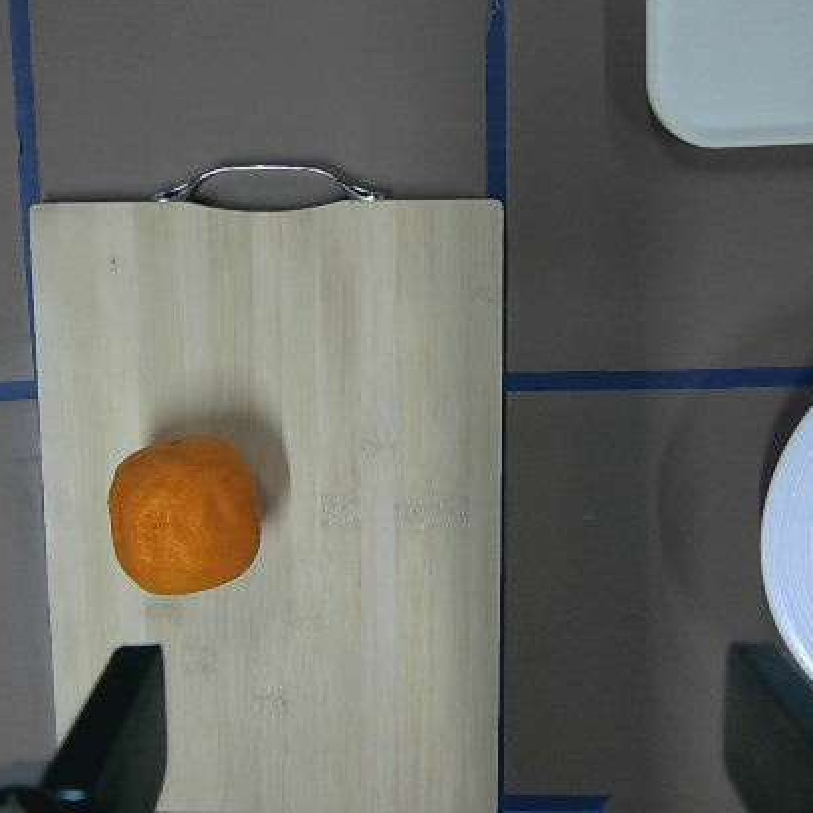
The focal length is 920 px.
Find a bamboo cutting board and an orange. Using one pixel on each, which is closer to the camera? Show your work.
Bamboo cutting board: at (328, 338), depth ≈ 47.4 cm
Orange: at (183, 494), depth ≈ 41.8 cm
Compare the depths: 41.8 < 47.4
Answer: orange
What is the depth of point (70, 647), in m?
0.502
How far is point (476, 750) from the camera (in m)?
0.498
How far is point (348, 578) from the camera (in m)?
0.489
